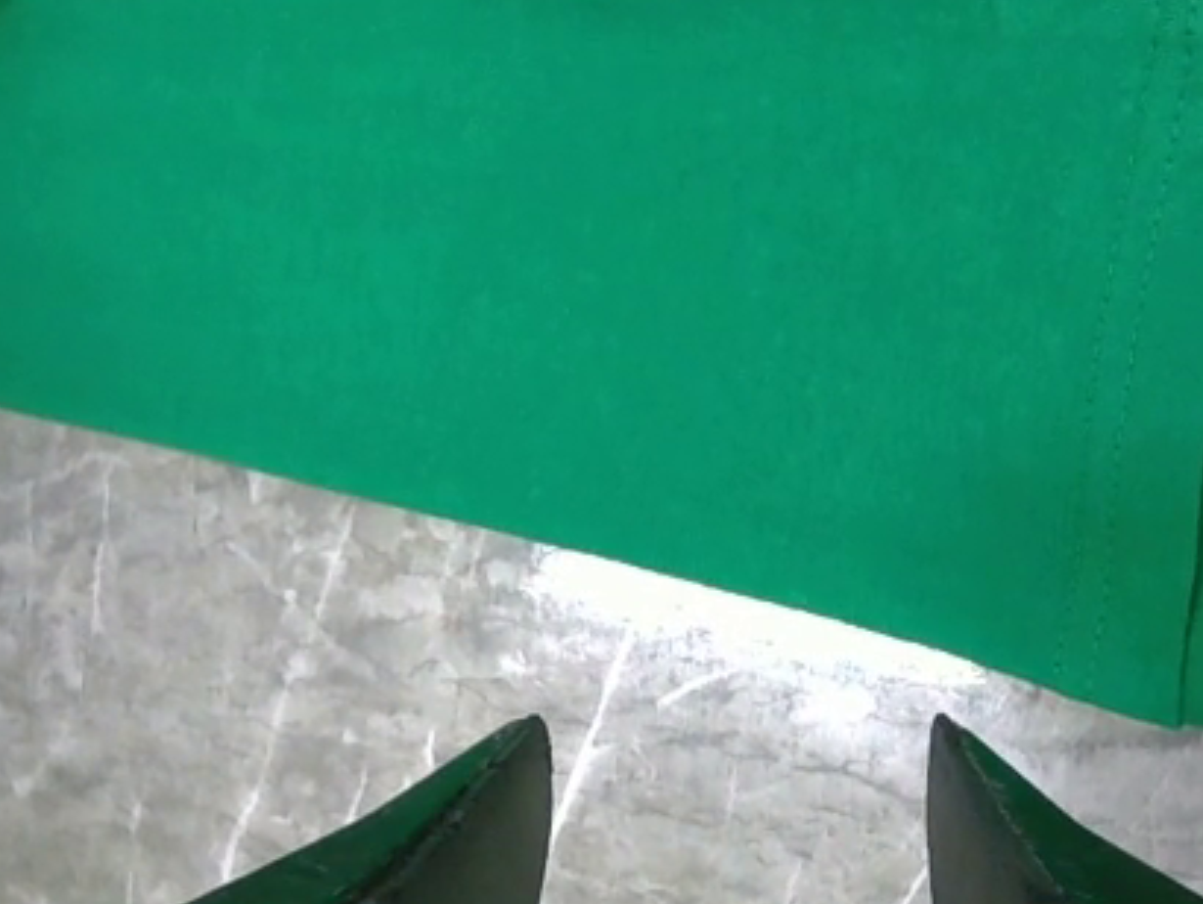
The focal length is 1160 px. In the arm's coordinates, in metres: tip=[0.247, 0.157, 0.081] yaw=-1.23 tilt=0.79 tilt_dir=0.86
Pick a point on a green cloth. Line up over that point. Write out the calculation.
Green cloth: pixel (872, 268)
Spot straight below the gripper: (918, 639)
Gap right in the image ≈ -0.009 m
Gap up in the image ≈ 0.065 m
Image right, in the arm's axes = (cos(yaw), sin(yaw)) = (cos(-1.23), sin(-1.23)) = (0.334, -0.942)
Image up, in the arm's axes = (-sin(yaw), cos(yaw)) = (0.942, 0.334)
Move = gap right · image right + gap up · image up = -0.009 · (0.334, -0.942) + 0.065 · (0.942, 0.334) = (0.058, 0.030) m
New position = tip + move = (0.247, 0.157) + (0.058, 0.030) = (0.305, 0.187) m
Distance to move = √(0.058² + 0.030²) = 0.065 m
Lined up before the move (within 0.02 m)? 0.065 ≥ 0.02, so no
